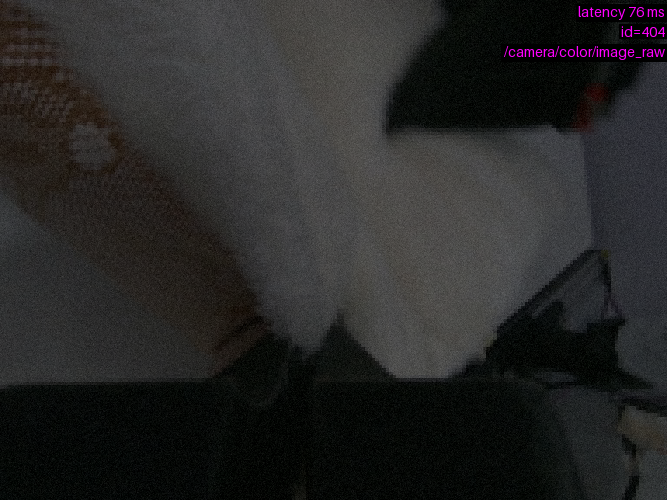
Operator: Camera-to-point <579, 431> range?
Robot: around 74.3 cm
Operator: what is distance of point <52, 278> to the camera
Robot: around 23.7 cm
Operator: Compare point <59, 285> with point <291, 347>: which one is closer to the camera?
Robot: point <291, 347>
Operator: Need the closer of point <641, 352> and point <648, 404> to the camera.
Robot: point <641, 352>
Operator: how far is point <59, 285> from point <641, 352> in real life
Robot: around 59.1 cm
